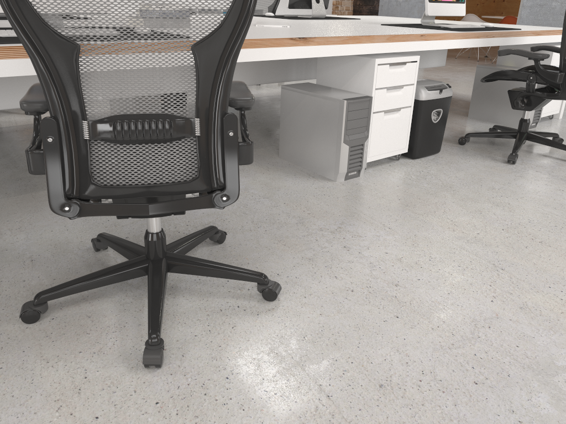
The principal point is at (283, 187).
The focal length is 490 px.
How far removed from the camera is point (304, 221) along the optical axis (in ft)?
7.26

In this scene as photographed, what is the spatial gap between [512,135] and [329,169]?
1.49m

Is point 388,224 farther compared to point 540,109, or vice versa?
point 540,109

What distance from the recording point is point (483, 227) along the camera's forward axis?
2.21 m

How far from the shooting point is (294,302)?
5.32 feet

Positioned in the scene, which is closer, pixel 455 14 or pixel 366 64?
pixel 366 64

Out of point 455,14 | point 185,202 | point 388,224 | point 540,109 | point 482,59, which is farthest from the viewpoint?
point 482,59

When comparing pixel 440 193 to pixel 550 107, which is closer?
pixel 440 193

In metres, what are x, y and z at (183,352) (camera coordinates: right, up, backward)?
(-0.28, -0.47, -1.38)

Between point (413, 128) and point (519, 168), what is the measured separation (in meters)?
0.70

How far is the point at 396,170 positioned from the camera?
2.91 meters

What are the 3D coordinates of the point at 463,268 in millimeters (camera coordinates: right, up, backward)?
(688, -308, -1866)

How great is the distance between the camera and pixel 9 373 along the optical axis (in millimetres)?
1280

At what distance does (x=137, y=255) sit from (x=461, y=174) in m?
2.01

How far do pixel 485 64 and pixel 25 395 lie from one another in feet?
13.5

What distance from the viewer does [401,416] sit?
3.90 feet

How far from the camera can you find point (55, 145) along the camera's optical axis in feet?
3.87

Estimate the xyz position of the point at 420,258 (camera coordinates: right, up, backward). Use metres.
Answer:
(0.54, -0.28, -1.93)

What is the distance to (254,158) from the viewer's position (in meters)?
3.04

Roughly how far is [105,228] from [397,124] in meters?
1.75

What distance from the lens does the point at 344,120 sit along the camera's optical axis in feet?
8.41

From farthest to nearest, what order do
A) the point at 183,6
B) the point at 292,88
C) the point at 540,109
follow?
the point at 540,109 → the point at 292,88 → the point at 183,6

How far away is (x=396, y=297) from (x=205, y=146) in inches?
33.4
